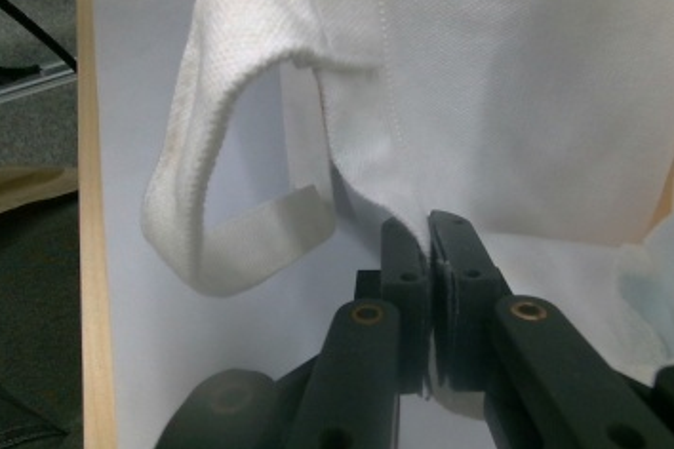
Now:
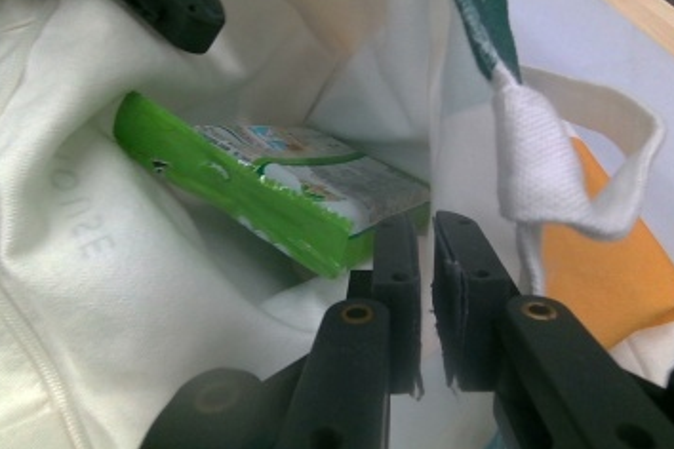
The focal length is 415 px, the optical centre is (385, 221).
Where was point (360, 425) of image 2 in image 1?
on the gripper
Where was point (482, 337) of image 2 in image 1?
on the gripper
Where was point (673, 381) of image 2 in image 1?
on the gripper
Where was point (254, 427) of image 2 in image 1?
on the gripper
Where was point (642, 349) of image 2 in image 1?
out of view
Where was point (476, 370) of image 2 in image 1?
on the gripper
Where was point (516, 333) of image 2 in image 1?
on the gripper
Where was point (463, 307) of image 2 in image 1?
on the gripper
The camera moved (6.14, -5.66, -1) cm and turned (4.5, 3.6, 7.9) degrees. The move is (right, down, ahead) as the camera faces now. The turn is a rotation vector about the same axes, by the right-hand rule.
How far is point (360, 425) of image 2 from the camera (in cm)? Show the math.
Match in image 1: it moves with the camera, so can't triangulate
Depth ≈ 4.8 cm
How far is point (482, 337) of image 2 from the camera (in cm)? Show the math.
Match in image 1: it moves with the camera, so can't triangulate
Depth ≈ 7.5 cm
